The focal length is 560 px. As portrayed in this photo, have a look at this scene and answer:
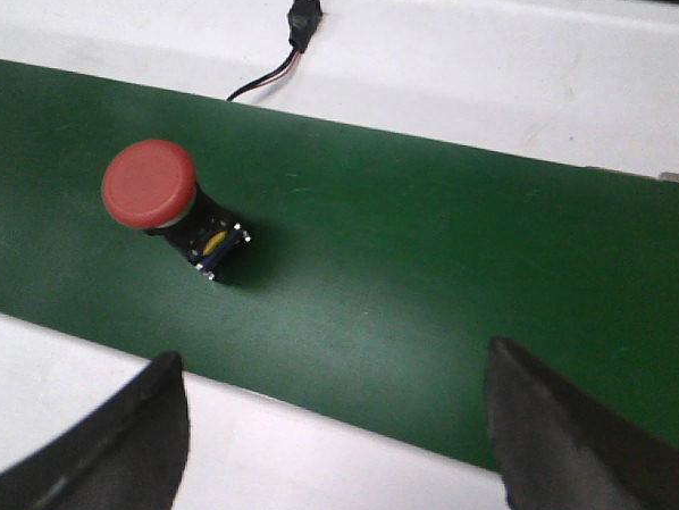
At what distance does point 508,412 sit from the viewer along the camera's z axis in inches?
4.10

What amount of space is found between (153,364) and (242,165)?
0.676ft

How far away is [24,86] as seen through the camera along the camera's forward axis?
0.34m

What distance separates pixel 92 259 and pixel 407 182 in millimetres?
170

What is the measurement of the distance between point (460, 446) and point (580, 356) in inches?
2.59

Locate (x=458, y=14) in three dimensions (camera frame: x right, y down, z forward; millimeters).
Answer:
(85, -172, 397)

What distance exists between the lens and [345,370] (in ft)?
0.85

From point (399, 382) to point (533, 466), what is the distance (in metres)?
0.16

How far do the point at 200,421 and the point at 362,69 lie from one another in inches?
10.06

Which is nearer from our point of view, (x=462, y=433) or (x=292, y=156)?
(x=462, y=433)

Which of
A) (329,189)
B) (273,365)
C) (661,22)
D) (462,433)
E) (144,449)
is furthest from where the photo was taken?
(661,22)

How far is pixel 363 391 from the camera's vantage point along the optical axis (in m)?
0.26

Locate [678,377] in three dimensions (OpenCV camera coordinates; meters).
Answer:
(0.142, 0.051, 0.241)

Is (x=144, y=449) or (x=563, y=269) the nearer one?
(x=144, y=449)

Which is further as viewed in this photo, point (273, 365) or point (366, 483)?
point (366, 483)

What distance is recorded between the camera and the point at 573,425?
82 mm

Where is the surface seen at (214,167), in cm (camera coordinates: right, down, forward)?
(-6.9, -4.8, 30.3)

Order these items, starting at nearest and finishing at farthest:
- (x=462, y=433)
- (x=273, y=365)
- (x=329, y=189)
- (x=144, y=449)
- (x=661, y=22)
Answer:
(x=144, y=449) < (x=462, y=433) < (x=273, y=365) < (x=329, y=189) < (x=661, y=22)

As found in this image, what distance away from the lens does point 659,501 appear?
0.208ft

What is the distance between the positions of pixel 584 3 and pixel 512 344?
1.174 ft

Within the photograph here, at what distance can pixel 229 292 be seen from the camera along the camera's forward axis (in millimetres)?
279

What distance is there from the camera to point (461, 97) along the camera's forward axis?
1.228ft

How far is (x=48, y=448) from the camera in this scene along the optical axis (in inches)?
3.16
